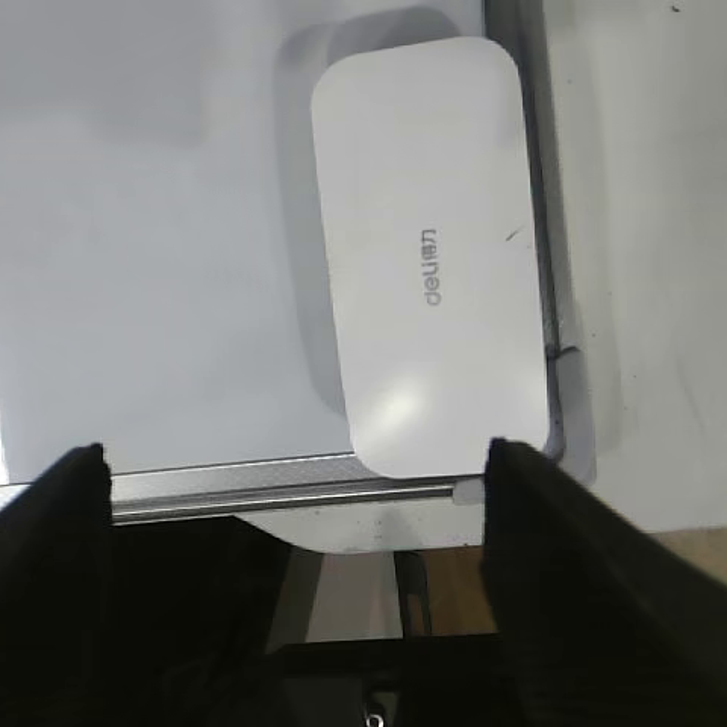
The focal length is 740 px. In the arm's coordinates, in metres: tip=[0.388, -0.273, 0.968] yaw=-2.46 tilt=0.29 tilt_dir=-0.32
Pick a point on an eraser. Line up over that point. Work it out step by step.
Eraser: at (433, 250)
Where the gripper would land: (343, 353)
Offset right in the picture ~ 0.027 m
Offset up in the picture ~ 0.031 m
Picture right, in the arm's axes = (cos(yaw), sin(yaw)) = (cos(-2.46), sin(-2.46)) = (-0.777, -0.630)
Picture up, in the arm's axes = (-sin(yaw), cos(yaw)) = (0.630, -0.777)
Move = offset right * picture right + offset up * picture up = 0.027 * (-0.777, -0.630) + 0.031 * (0.630, -0.777) = (-0.001, -0.041) m
Goal = tip + move = (0.388, -0.273) + (-0.001, -0.041) = (0.387, -0.314) m
Length of the move = sqrt((-0.001)**2 + (-0.041)**2) = 0.041 m
Lined up to begin with (within 0.02 m)? 0.041 >= 0.02, so no
